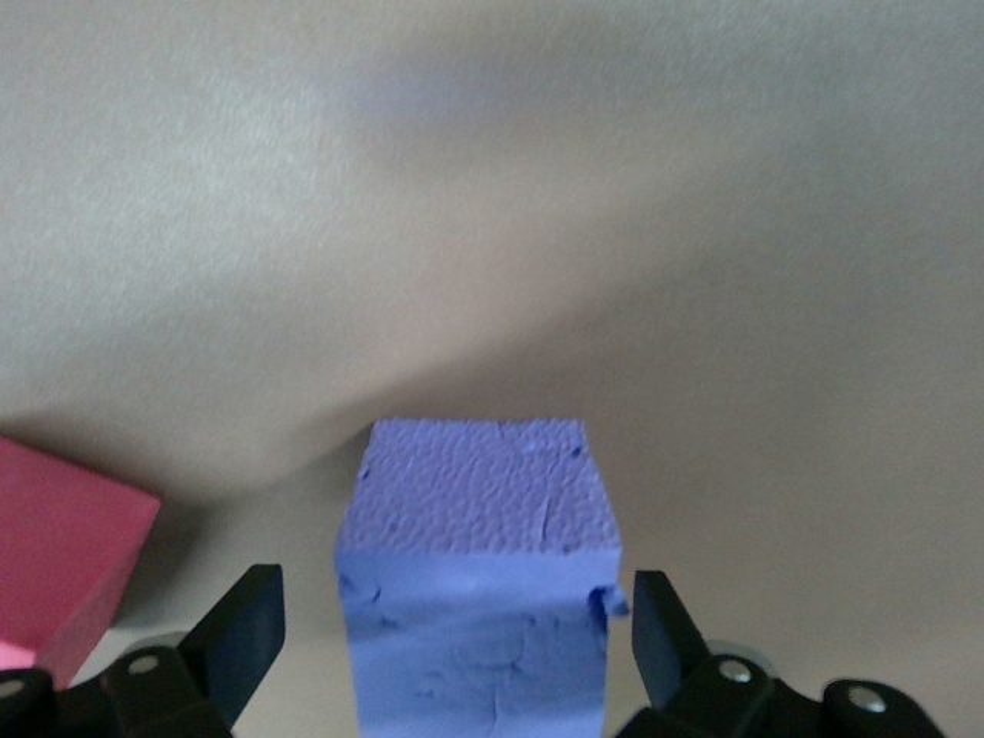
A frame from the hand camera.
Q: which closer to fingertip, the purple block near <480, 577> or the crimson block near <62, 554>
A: the purple block
